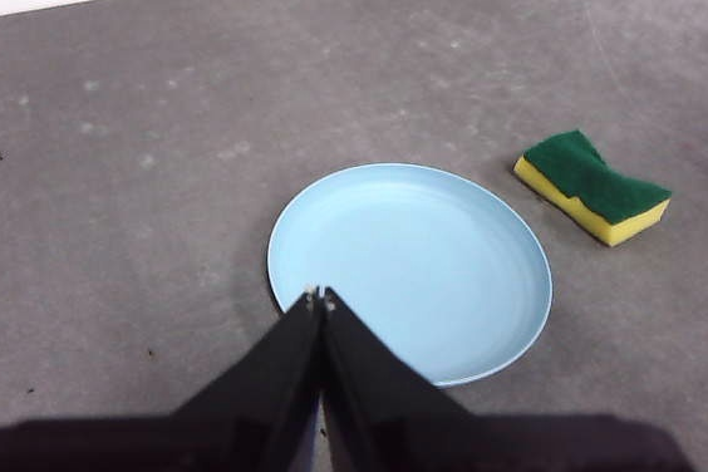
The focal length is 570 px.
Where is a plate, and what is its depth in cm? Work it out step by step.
Location: (437, 265)
Endpoints: (290, 202), (542, 326)
Span in the image = √((542 - 290)² + (326 - 202)²) = 281 px
Physical span ≈ 20.0 cm
Depth = focal length × physical span / span in the image = 570 × 20.0 / 281 = 40.6 cm
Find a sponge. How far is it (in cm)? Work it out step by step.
Location: (615, 206)
Endpoints: (571, 216), (605, 163)
Span in the image = √((605 - 571)² + (216 - 163)²) = 63 px
Physical span ≈ 5.4 cm
Depth = focal length × physical span / span in the image = 570 × 5.4 / 63 = 48.9 cm
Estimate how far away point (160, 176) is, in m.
0.500
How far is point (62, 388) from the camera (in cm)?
35.8
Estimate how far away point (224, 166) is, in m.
0.512
